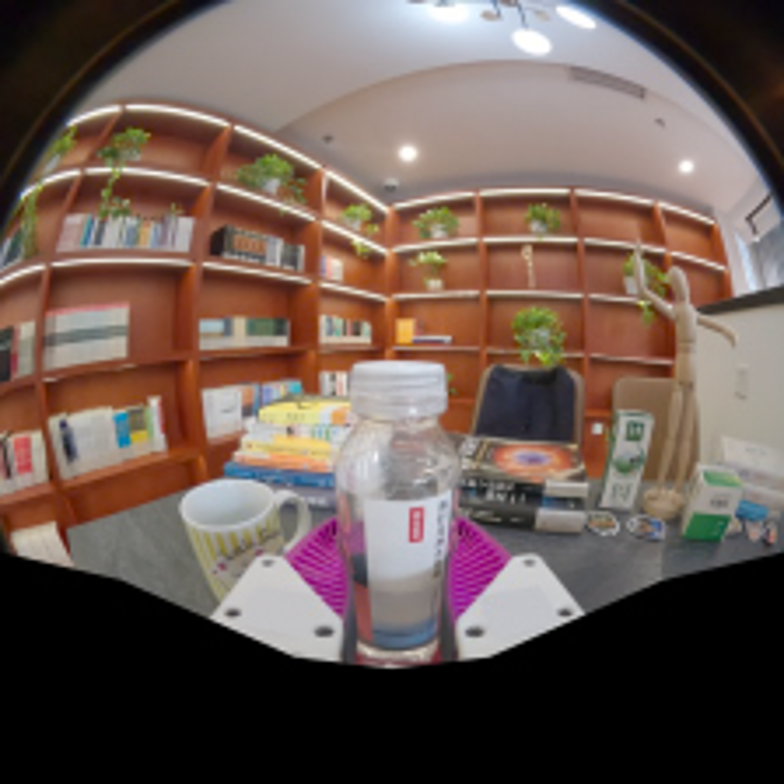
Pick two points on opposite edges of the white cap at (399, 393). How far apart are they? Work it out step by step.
True size: about 2.0 cm
Endpoints: (399, 362), (399, 418)
Size in the image = 418 - 362 = 56 px
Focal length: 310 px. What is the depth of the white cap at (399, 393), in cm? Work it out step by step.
Distance from the camera = focal length * true size / size in the image = 310 * 2.0 / 56 = 11.1 cm
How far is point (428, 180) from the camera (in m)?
2.101
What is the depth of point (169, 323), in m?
1.149
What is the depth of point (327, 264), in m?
1.931
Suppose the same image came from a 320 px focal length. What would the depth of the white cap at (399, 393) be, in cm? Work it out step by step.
Distance from the camera = focal length * true size / size in the image = 320 * 2.0 / 56 = 11.4 cm
